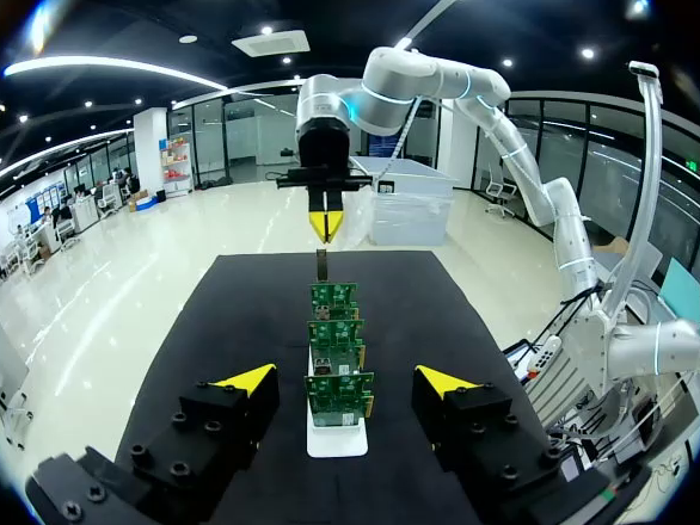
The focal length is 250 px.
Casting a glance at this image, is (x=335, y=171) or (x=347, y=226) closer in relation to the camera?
(x=335, y=171)

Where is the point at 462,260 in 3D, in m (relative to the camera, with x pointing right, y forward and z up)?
(1.175, 2.440, 0.029)

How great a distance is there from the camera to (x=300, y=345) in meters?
0.436

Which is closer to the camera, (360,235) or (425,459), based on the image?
(425,459)

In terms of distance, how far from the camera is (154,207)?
4.316m

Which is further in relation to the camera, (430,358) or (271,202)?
(271,202)

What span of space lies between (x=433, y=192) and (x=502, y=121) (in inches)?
77.94

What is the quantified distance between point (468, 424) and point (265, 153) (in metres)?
5.900

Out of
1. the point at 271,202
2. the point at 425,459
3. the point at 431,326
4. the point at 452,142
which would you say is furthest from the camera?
the point at 452,142

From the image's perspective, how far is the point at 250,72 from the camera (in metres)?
3.639

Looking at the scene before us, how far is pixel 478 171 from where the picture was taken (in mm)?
4914

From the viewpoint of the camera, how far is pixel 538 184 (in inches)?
20.97

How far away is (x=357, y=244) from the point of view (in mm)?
2748

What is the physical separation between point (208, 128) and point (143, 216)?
244.3 cm

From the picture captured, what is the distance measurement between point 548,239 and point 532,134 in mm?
1993

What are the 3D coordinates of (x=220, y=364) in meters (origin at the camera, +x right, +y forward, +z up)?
(-0.230, 0.376, -0.177)

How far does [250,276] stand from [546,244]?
4.233 meters

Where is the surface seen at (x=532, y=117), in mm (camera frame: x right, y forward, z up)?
(3346, 3161, 2765)

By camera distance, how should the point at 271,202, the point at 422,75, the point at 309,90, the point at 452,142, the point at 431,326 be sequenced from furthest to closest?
the point at 452,142, the point at 271,202, the point at 431,326, the point at 309,90, the point at 422,75

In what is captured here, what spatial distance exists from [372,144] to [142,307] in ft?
14.909

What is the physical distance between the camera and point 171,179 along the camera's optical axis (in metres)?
4.518

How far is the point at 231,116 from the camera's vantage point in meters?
4.513

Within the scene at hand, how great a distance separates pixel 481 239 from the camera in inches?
118.42
